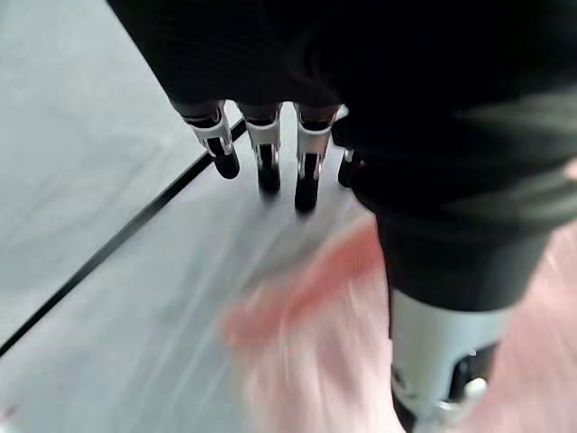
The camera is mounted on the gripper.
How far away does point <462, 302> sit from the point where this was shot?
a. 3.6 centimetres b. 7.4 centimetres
b
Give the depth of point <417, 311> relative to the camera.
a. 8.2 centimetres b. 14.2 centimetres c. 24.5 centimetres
a
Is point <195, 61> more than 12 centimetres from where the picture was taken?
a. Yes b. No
b
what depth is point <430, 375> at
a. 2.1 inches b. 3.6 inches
b
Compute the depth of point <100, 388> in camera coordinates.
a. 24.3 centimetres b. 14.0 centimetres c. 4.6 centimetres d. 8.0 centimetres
a
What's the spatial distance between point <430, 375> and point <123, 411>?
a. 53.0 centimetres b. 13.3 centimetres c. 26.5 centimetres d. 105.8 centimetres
c
